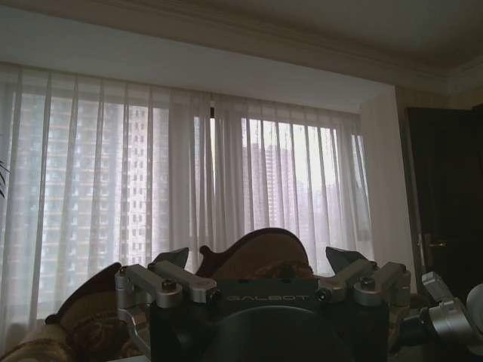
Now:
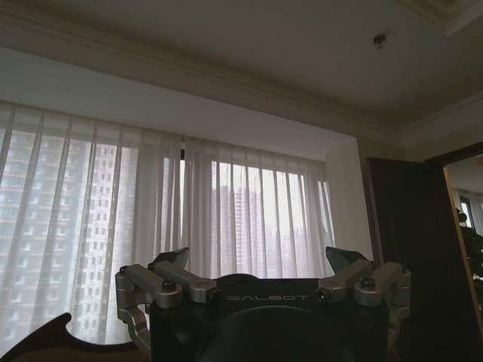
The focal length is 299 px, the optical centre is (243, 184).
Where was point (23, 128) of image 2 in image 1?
[59, 94]
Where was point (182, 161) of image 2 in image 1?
[212, 120]
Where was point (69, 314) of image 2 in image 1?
[119, 264]
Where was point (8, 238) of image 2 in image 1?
[59, 199]
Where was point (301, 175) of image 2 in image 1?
[333, 129]
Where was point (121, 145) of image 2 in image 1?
[151, 106]
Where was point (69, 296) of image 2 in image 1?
[116, 249]
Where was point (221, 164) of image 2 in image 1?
[251, 120]
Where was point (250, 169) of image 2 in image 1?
[280, 124]
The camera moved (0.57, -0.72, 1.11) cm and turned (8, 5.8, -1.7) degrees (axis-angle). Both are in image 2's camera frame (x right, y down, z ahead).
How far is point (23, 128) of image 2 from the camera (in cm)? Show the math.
Match in image 1: (59, 94)
Lens distortion: small
Without the rotation = (59, 94) rotated by (-8, -5.8, 1.7) degrees = (24, 127)
Shift in x = 24 - 23 = 1 px, too small to triangulate
Estimated depth: about 221.9 cm
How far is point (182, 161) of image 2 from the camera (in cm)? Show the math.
Match in image 1: (212, 120)
Lens distortion: small
Without the rotation = (212, 120) rotated by (-8, -5.8, 1.7) degrees = (183, 161)
Shift in x = 183 - 182 = 1 px, too small to triangulate
Estimated depth: about 282.7 cm
